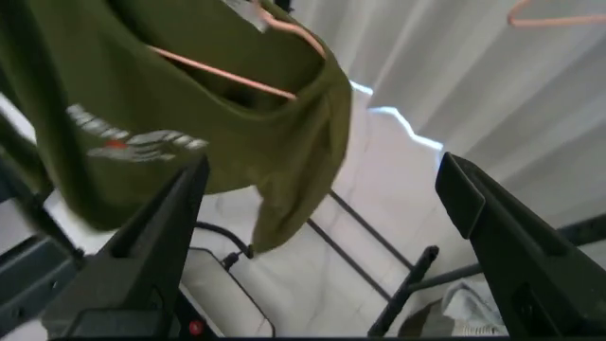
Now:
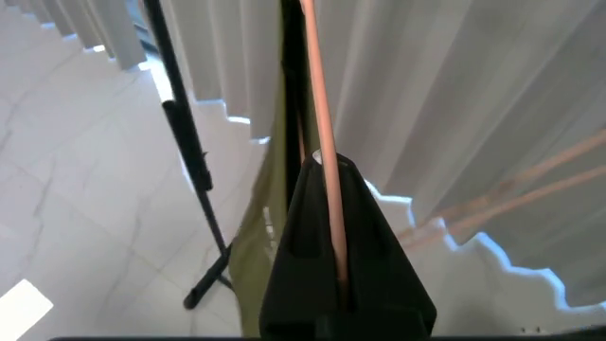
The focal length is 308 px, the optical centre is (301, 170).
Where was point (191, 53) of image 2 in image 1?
out of view
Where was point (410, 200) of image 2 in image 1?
[442, 145]
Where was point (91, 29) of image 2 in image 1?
out of view
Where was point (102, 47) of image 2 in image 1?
out of view
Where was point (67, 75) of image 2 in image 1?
out of view
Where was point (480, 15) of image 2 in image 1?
out of view
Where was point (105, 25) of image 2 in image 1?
out of view
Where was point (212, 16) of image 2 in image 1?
out of view
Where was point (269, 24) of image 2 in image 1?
out of view
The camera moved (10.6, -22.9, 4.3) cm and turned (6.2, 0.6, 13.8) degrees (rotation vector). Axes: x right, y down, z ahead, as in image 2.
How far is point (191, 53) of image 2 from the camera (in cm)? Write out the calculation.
In image 1: out of view, so can't triangulate
Estimated depth ≈ 136.9 cm
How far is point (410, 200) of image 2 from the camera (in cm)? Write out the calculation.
In image 1: (442, 145)
Lens distortion: small
With the camera's turn undone = (442, 145) rotated by (-6.2, -0.6, -13.8) degrees = (431, 146)
Shift in y = 146 − 200 = -54 px
Pixels from centre = 146 − 170 = -24 px
Depth = (focal length × move down − pixels from centre × move ahead) ÷ shift = (308 × (-22.9) − (-24) × 4.3) ÷ (-54) = (-7053.2 − (-103.2)) ÷ (-54) = -6950 ÷ (-54) = 128.7 cm
